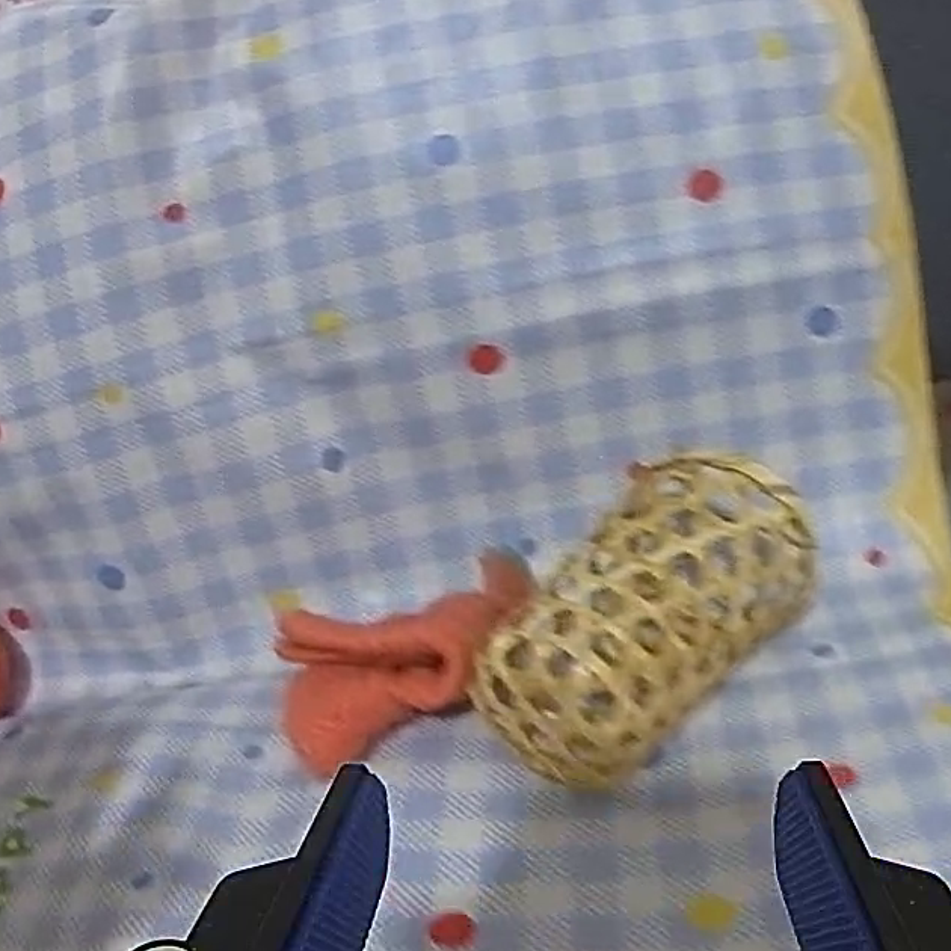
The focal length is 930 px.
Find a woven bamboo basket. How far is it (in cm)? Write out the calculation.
Pixel: (704, 560)
Endpoints: (507, 741), (783, 481)
Size in pixels = sqrt((783 - 507)^2 + (741 - 481)^2) = 379 px
True size ≈ 15.0 cm
Distance from the camera = focal length * true size / size in pixels = 930 * 15.0 / 379 = 36.8 cm
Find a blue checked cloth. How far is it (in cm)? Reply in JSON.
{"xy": [142, 295], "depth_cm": 38.3}
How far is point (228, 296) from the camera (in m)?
0.40
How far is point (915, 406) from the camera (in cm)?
43.7
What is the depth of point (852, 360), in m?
0.43
